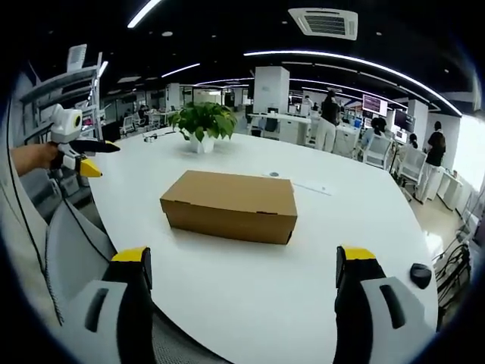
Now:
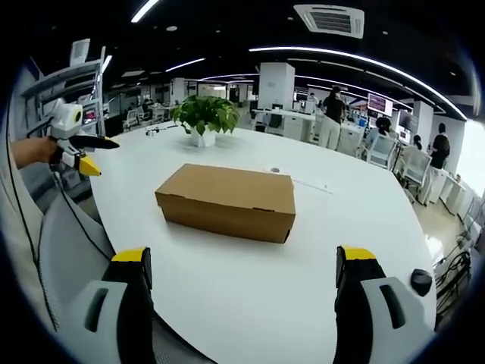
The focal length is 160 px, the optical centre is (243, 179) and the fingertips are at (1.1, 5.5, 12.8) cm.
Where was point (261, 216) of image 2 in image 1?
[264, 219]
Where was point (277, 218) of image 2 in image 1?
[280, 221]
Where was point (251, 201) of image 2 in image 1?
[255, 205]
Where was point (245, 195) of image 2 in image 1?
[248, 199]
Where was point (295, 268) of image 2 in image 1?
[298, 267]
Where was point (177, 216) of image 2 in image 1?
[182, 222]
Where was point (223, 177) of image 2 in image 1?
[225, 183]
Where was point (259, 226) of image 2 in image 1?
[262, 229]
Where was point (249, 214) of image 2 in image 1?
[252, 218]
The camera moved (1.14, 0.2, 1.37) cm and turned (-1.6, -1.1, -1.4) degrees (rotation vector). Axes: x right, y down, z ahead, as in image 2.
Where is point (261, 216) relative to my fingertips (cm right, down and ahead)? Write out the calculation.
In image 1: (264, 219)
Lens distortion: small
With the camera's turn undone = (264, 219) rotated by (1.6, 1.1, 1.4) degrees = (266, 215)
Shift in x = 266 - 261 = 5 px, too small to triangulate
Estimated depth: about 28.7 cm
Right of the camera: about 3.4 cm
Down from the camera: about 6.9 cm
From the fingertips = (right, down, depth) - fingertips = (3.4, 6.9, 28.7) - (1.1, 5.5, 12.8) = (2.3, 1.4, 15.9) cm
Between the fingers? no
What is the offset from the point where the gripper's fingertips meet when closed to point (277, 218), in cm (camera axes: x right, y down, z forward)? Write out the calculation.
In image 1: (280, 221)
Lens distortion: small
With the camera's turn undone = (280, 221) rotated by (1.6, 1.1, 1.4) degrees = (282, 217)
Shift in x = 282 - 277 = 5 px, too small to triangulate
Estimated depth: about 28.3 cm
Right of the camera: about 6.3 cm
Down from the camera: about 7.3 cm
From the fingertips = (right, down, depth) - fingertips = (6.3, 7.3, 28.3) - (1.1, 5.5, 12.8) = (5.2, 1.8, 15.5) cm
Between the fingers? no
